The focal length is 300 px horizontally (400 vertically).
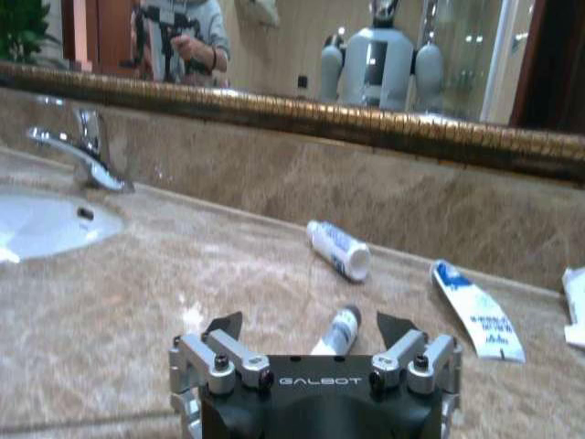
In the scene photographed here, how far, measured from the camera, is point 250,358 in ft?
0.409

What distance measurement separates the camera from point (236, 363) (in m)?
0.128

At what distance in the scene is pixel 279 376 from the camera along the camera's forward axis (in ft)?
0.405

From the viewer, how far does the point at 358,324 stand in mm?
269

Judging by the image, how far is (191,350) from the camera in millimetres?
137

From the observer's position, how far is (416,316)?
0.341 m

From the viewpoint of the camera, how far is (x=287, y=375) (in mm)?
124
